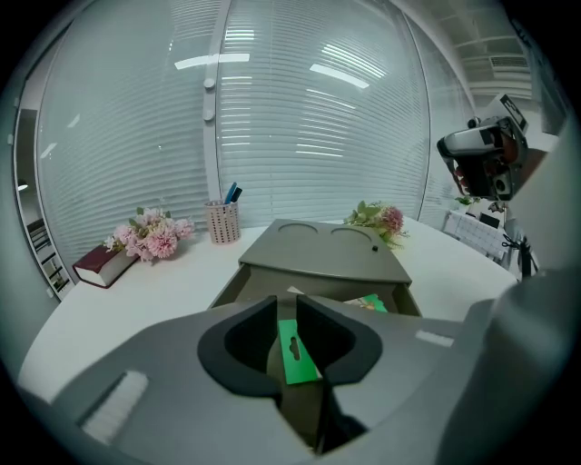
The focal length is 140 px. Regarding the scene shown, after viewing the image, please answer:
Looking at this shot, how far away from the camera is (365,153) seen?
0.459 m

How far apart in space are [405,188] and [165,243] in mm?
979

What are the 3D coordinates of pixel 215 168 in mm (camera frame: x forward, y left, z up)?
(321, 199, 165)

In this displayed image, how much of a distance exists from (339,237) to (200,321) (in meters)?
0.243

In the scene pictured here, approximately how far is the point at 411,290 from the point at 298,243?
217 millimetres

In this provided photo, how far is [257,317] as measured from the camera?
0.078 m

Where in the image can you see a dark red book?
(104,262)

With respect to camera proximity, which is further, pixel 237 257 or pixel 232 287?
pixel 237 257

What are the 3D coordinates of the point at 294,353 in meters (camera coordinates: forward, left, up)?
(0.104, -0.005, -0.120)

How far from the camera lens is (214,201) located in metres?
0.335

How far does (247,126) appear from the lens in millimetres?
329

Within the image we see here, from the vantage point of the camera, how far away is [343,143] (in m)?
0.422

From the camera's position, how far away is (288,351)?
10.5 centimetres

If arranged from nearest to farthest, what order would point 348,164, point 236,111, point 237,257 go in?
point 237,257 < point 236,111 < point 348,164

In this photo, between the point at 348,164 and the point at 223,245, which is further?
the point at 348,164

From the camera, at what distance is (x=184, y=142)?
0.285 metres

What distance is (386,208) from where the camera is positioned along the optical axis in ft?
0.990

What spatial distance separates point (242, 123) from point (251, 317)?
45.0cm

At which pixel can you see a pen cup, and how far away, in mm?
(221, 223), 290 mm
